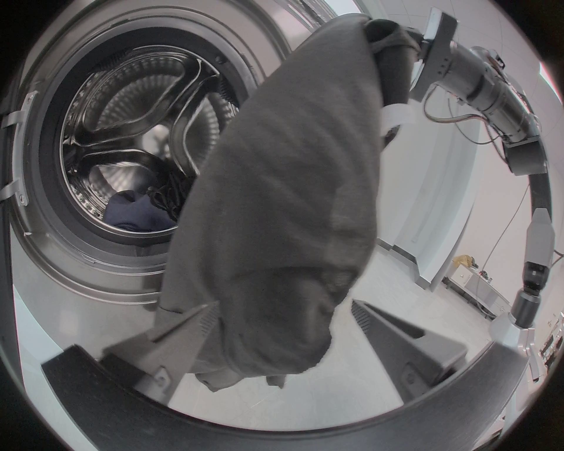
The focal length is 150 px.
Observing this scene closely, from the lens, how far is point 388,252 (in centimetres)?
188.2

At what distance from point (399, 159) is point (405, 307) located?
1.991 meters

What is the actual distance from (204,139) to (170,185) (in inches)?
7.77

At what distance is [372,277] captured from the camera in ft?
3.376

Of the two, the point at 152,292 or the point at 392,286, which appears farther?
the point at 392,286

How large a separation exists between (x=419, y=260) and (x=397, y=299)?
1.230m

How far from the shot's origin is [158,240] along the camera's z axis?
0.206m

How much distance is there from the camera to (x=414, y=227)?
1.840 meters

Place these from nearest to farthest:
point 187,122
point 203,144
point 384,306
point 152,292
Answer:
point 152,292 → point 187,122 → point 203,144 → point 384,306

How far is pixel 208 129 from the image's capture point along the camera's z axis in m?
0.388

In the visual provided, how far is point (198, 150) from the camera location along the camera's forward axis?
388 millimetres

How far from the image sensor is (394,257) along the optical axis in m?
1.741

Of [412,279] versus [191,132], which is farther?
[412,279]

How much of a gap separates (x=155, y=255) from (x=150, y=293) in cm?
7.4

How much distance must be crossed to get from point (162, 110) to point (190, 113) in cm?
7.7

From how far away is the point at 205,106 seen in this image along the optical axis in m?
0.345

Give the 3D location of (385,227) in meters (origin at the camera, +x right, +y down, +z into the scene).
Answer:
(1.554, 0.044, 2.002)

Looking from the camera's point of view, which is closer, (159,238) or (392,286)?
(159,238)

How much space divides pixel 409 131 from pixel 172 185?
276.7cm

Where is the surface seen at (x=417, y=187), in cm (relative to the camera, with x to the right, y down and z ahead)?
(189.8, -51.6, 164.6)

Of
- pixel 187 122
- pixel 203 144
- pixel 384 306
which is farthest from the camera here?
pixel 384 306

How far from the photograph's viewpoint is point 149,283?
0.179 meters

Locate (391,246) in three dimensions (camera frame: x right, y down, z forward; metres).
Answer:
(1.634, 0.323, 1.948)
